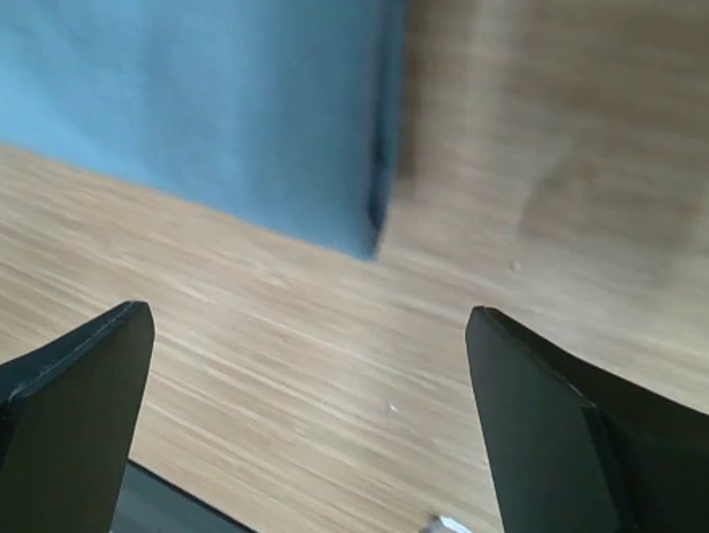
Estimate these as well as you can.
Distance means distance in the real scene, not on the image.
Next, the distance between pixel [230, 509] and pixel [205, 317]. Roughly is fine.
=> ~14 cm
Compute the depth of pixel [317, 133] in camera coordinates. Roughly is fine.
=> ~15 cm
Work out whether pixel [128, 422] or pixel [205, 317] is the more distant one.
=> Pixel [205, 317]
Which of pixel [141, 83] or pixel [230, 509] is the shorter distance from the camera?
=> Pixel [141, 83]
